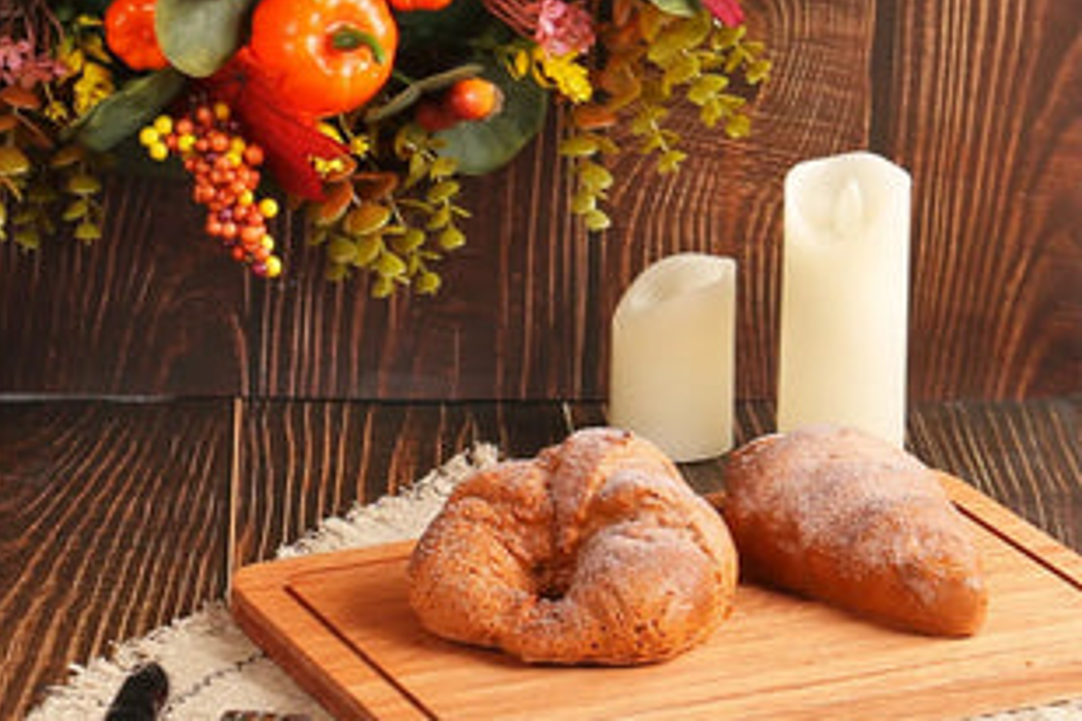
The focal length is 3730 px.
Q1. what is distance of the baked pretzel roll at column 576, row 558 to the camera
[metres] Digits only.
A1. 1.43

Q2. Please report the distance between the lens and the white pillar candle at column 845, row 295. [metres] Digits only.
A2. 1.60

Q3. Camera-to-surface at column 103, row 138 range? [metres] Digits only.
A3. 1.63

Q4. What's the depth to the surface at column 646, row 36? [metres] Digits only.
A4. 1.62

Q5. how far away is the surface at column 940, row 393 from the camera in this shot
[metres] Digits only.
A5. 1.73

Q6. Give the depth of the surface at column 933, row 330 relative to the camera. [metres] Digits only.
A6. 1.73

